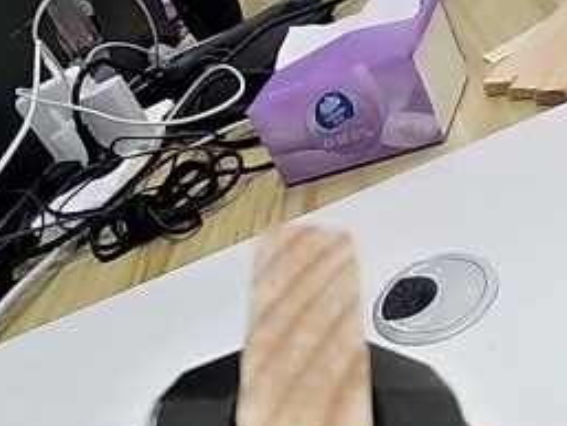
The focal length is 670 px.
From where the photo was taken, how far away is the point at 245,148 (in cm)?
59.6

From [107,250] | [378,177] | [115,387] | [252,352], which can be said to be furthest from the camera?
[107,250]

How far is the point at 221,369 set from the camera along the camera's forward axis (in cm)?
8.0

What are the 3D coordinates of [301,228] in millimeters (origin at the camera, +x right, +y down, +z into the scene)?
(2, 2, 93)

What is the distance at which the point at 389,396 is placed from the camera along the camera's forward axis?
0.237ft

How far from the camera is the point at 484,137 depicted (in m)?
0.396

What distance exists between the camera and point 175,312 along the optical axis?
1.306 ft

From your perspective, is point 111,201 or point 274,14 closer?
point 111,201

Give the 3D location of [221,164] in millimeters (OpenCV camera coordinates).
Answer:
(-52, -40, 582)

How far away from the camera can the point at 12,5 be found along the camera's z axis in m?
0.778

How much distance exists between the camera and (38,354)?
0.439 metres

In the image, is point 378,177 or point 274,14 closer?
point 378,177

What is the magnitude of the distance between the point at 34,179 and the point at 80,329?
328 mm

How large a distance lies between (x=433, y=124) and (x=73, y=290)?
0.300 m

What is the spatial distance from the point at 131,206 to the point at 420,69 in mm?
249

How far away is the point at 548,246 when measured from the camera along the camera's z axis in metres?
0.290

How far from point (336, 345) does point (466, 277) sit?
238 mm

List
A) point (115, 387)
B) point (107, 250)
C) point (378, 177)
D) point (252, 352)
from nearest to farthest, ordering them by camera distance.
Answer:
point (252, 352)
point (115, 387)
point (378, 177)
point (107, 250)

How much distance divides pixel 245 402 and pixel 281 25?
2.376 ft

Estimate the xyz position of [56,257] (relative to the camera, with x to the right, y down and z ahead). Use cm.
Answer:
(-19.6, 3.9, 58.6)

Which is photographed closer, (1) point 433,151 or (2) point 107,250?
(1) point 433,151

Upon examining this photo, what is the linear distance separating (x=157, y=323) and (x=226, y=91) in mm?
322

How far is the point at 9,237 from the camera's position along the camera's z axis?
1.920 ft
